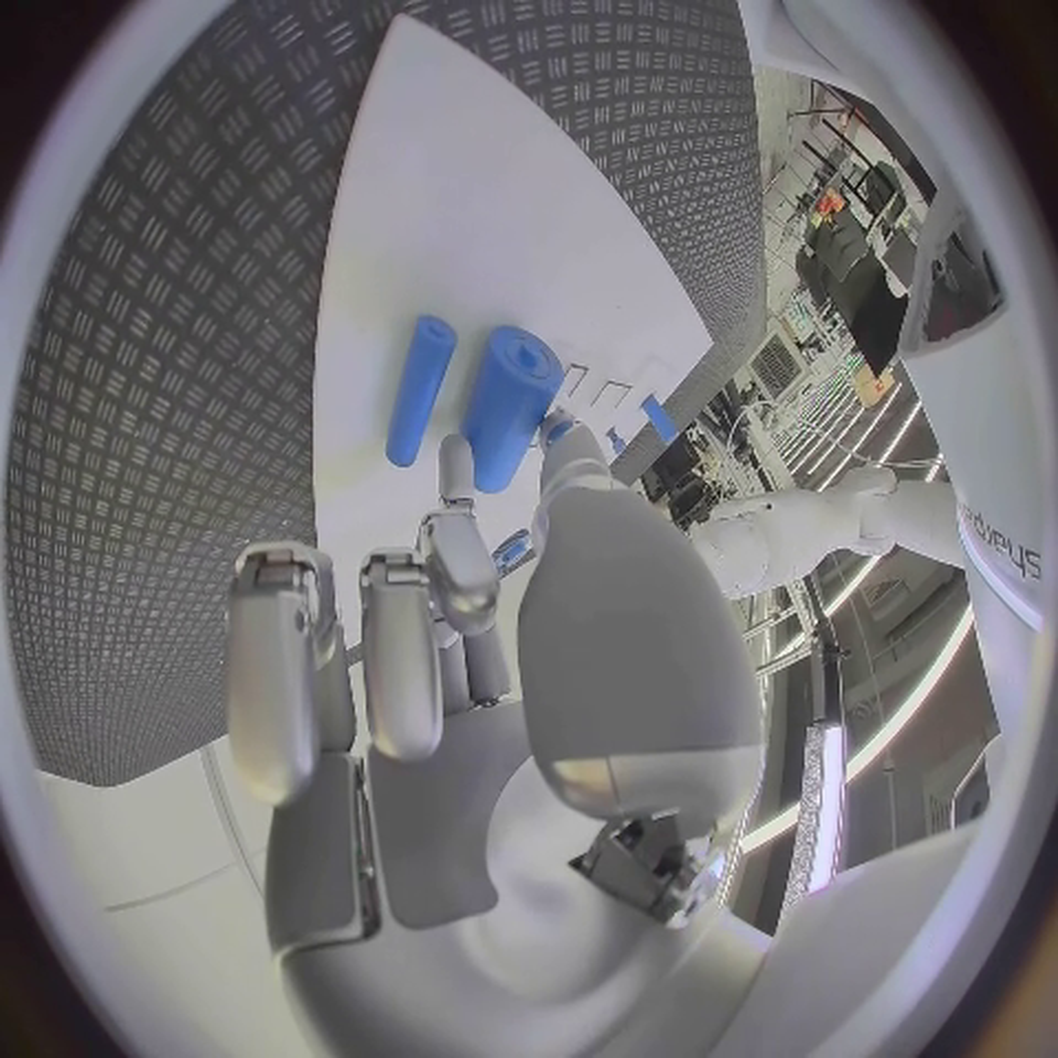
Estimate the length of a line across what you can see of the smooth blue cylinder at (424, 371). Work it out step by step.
Real size ≈ 5.2 cm
Endpoints: (399, 466), (439, 319)
Apparent size = √((439 − 399)² + (466 − 319)²) = 152 px
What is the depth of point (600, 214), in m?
0.097
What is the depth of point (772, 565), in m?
0.336
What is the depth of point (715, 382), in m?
0.457
